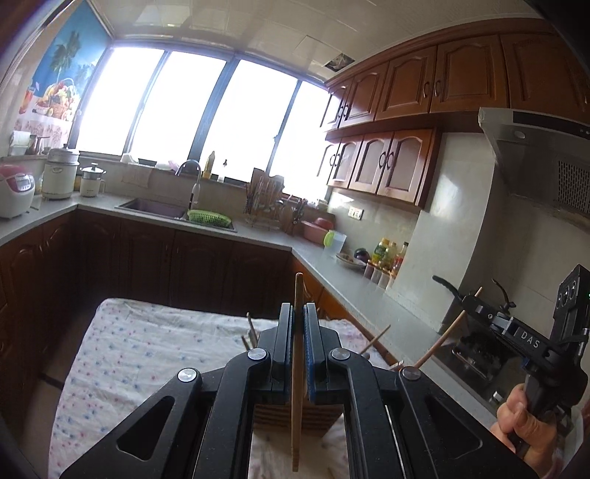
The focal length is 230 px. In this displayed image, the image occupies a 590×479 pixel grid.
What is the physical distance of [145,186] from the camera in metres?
1.534

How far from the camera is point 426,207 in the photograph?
985mm

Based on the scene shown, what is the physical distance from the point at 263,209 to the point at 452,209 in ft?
4.884

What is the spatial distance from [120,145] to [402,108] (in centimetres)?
229.5

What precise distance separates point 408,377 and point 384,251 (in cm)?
149.2

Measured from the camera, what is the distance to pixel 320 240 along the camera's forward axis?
75.43 inches

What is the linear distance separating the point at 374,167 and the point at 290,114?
124.5 centimetres

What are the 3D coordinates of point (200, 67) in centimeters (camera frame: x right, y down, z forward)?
(-94.0, -179.9, 151.3)

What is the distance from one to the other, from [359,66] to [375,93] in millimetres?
482

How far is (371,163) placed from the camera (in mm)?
1355

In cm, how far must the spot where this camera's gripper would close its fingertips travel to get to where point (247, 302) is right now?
146.6

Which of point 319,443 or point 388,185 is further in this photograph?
point 388,185

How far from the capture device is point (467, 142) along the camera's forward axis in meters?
0.763

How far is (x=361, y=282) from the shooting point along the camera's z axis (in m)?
1.190

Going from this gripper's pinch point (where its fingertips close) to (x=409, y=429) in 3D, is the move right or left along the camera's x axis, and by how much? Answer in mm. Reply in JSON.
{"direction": "right", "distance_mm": 34}

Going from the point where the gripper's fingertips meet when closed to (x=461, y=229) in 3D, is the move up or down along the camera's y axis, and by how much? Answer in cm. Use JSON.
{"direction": "up", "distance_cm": 13.1}

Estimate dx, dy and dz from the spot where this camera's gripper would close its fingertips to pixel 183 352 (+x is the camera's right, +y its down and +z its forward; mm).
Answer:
(-261, 194, 309)

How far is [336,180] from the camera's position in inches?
66.96

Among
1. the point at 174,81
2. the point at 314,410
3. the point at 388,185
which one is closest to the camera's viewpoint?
the point at 314,410

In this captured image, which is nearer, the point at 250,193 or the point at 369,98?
the point at 369,98

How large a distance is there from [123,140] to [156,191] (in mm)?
705

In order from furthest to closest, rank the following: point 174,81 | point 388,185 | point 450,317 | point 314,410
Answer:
point 174,81, point 388,185, point 450,317, point 314,410

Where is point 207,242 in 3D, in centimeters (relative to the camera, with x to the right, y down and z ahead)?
(-54.9, -6.4, 131.1)

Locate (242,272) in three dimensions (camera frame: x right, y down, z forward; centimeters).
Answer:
(-35.6, 12.8, 145.6)

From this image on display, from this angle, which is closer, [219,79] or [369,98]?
[369,98]

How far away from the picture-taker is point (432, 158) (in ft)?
3.068

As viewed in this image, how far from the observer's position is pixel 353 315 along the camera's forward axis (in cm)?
83.7
